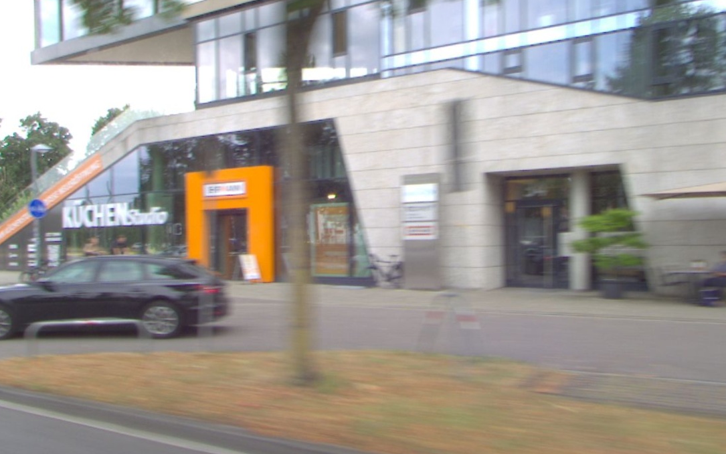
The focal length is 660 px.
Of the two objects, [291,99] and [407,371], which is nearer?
[291,99]

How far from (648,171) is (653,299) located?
3.21 m

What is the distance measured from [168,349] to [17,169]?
74425 mm

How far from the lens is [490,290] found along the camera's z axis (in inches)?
781

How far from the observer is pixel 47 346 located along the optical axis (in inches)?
422

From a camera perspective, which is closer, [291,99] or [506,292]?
[291,99]

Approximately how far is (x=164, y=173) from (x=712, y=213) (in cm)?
3398

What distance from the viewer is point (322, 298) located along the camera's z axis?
61.4 feet

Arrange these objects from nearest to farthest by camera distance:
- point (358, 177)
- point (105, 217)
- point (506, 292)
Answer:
point (506, 292) < point (358, 177) < point (105, 217)

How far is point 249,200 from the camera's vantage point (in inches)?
948

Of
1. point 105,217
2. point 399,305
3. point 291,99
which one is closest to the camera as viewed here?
point 291,99

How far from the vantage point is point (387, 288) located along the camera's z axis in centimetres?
2093

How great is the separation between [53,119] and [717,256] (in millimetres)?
76908

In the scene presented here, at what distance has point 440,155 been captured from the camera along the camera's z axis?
20.3m

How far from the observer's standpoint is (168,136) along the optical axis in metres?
27.1

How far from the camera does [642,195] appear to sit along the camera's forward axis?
49.5ft

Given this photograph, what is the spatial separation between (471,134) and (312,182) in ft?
5.61

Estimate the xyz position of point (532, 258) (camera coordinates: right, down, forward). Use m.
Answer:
(6.16, 1.10, 23.70)

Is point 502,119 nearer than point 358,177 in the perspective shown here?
Yes

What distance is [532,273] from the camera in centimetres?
2363

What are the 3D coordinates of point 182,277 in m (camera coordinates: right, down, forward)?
(-3.24, 0.88, 11.85)

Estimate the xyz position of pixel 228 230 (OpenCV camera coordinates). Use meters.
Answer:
(-5.37, 0.16, 26.43)

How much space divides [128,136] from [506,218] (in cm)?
1685
